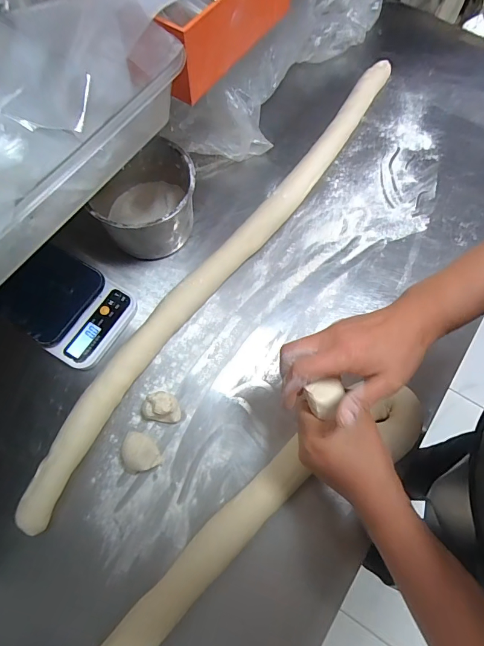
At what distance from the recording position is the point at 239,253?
1.851 ft

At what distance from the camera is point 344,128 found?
2.165 feet

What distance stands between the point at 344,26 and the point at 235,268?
0.561 m

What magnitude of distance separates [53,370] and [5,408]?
8.3 centimetres

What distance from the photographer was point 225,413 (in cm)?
50.7

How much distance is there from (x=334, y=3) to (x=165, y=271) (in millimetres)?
615

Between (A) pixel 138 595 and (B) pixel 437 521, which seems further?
(B) pixel 437 521

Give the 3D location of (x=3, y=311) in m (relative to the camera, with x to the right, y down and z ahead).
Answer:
(-0.340, -0.017, 0.522)

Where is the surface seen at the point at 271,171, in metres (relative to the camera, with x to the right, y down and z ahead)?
(0.053, -0.275, 0.665)

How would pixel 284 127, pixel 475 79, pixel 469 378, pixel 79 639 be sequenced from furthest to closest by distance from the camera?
pixel 469 378 → pixel 475 79 → pixel 284 127 → pixel 79 639

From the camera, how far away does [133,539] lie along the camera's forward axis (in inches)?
17.74

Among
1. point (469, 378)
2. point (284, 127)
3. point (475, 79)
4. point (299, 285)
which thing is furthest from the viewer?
point (469, 378)

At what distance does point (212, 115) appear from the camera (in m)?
0.610

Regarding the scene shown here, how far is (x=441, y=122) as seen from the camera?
2.327 ft

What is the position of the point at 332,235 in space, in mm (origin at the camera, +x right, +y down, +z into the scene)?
(152, -147, 613)

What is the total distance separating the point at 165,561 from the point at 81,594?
0.323 feet

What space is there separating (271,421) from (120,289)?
0.978 ft

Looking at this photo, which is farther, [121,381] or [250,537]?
[121,381]

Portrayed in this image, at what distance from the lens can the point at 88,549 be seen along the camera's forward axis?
0.444 m

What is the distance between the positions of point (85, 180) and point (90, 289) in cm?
24.5

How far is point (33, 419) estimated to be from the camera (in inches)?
19.87

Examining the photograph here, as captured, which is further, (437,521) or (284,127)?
(284,127)

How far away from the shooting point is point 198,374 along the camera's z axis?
52.5 cm
